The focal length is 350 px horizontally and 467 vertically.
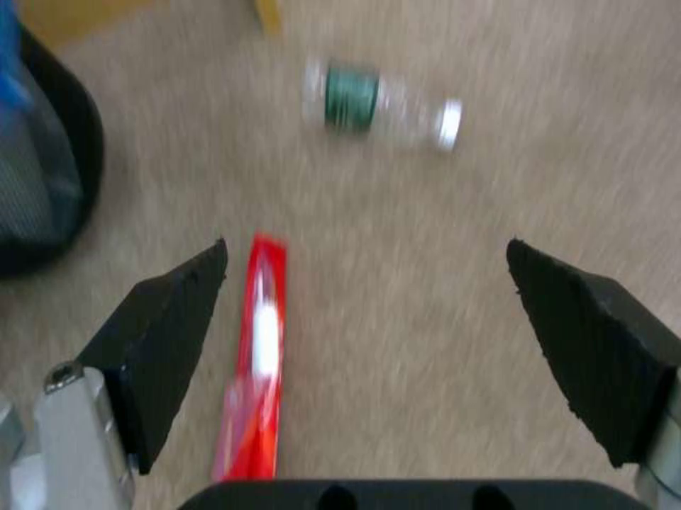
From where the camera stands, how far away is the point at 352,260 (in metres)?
0.330

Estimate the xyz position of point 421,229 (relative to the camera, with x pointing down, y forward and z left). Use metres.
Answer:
(-0.018, 0.330, -0.076)

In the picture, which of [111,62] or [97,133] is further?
[111,62]

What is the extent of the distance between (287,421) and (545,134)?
1.062 feet

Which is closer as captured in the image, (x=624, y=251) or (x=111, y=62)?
(x=624, y=251)

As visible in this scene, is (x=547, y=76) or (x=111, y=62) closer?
(x=547, y=76)

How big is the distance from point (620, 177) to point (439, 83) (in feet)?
0.619

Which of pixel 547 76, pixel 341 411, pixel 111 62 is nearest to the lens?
pixel 341 411

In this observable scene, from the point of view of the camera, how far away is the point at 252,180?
1.272 ft

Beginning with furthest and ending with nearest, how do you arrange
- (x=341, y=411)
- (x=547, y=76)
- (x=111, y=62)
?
(x=111, y=62) > (x=547, y=76) > (x=341, y=411)

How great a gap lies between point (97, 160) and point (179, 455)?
24.0 cm

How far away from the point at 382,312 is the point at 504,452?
124mm

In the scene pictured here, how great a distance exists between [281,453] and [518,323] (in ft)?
0.695

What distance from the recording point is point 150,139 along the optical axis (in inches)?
16.99

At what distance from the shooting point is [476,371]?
0.915 ft

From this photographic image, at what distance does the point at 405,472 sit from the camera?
263 mm

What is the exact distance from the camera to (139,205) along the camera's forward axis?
15.86 inches

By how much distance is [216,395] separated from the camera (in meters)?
0.306

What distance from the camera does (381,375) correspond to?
28.9 cm

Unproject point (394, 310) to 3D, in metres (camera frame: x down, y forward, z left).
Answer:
(0.037, 0.306, -0.046)

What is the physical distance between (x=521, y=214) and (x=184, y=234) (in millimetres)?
348

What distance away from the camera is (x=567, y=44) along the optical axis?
38.2 cm

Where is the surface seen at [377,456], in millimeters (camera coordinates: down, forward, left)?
(118, 268, -27)
